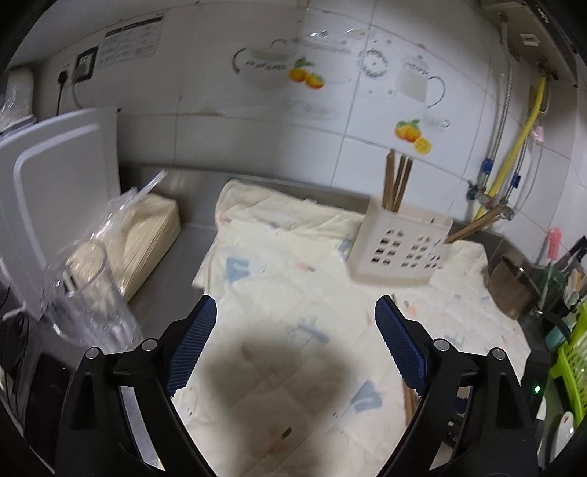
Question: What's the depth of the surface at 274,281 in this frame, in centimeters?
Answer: 34.7 cm

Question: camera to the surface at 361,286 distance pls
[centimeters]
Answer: 38.2 cm

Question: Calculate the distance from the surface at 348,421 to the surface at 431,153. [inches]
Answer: 20.3 in

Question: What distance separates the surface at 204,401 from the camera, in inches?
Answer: 6.8 in

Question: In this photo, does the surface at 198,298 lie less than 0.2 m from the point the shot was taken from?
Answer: no

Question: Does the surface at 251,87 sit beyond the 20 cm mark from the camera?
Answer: yes

